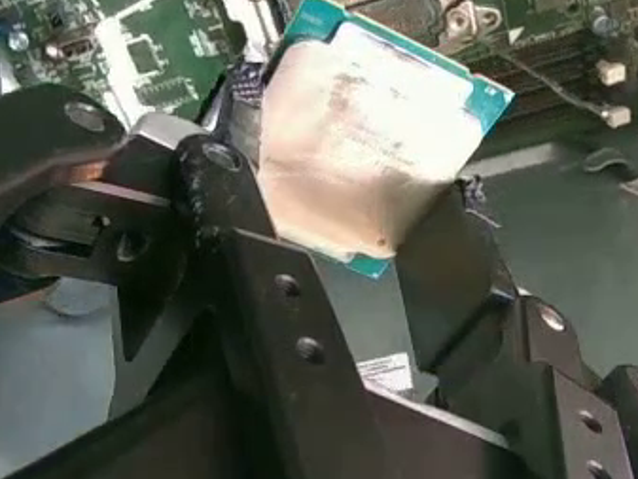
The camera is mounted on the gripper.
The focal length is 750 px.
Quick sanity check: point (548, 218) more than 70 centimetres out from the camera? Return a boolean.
False

